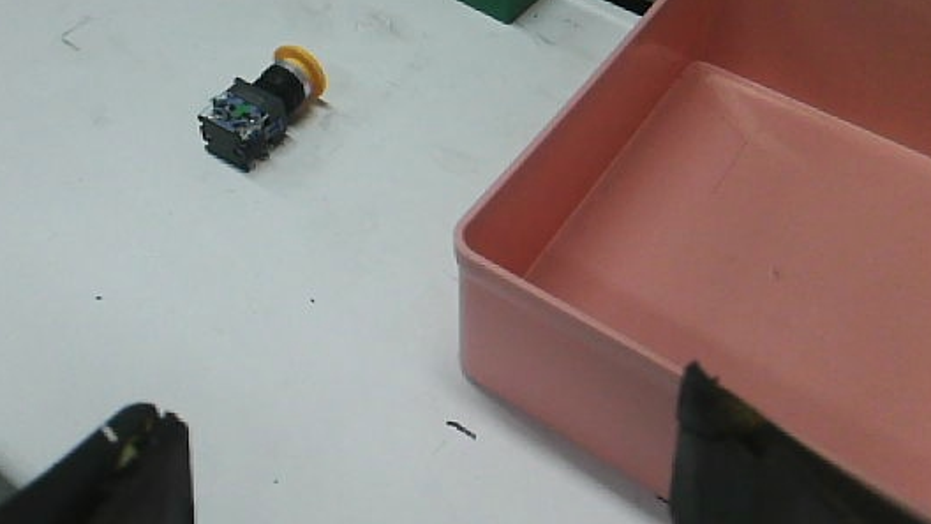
can u tell if the pink bin at (750, 203) is left or right of gripper Answer: right
how much further forward from fingertips to the pink bin at (750, 203)
Give it in inches. No need to be exact. Don't use digits. Answer: fifteen inches
